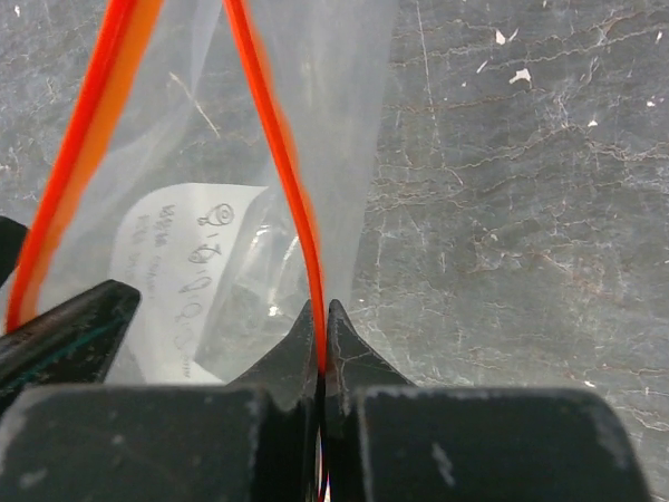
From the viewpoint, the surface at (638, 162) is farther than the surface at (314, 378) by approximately 0.14 m.
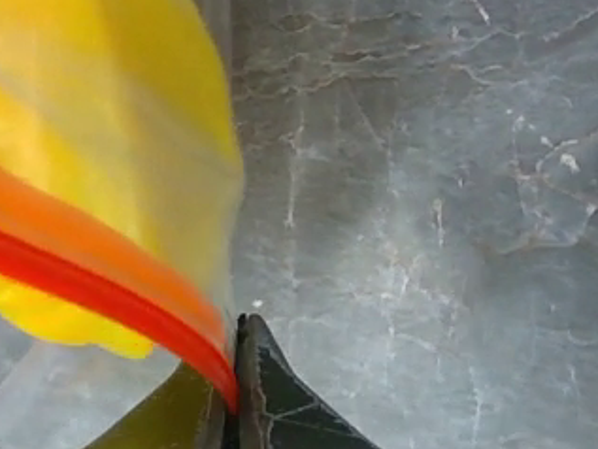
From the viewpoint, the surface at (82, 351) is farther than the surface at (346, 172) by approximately 0.06 m.
